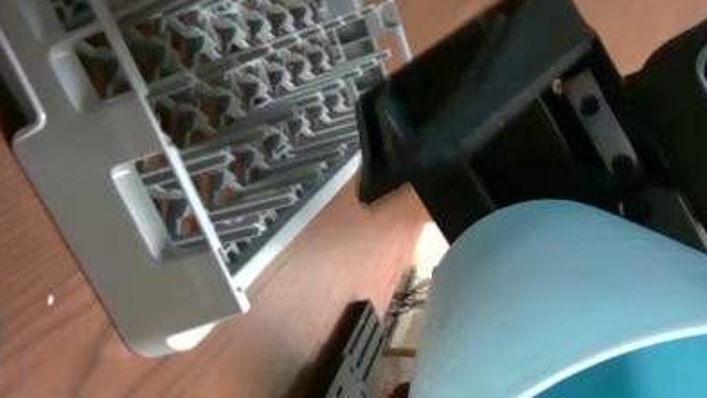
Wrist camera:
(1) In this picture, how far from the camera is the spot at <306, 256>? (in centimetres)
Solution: 63.3 centimetres
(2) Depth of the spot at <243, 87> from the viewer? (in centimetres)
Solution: 56.3 centimetres
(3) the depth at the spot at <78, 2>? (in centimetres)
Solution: 32.3 centimetres
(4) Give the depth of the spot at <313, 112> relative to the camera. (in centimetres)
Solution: 64.8 centimetres
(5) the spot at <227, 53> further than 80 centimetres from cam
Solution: no
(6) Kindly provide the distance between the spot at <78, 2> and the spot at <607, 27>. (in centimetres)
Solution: 69.0 centimetres
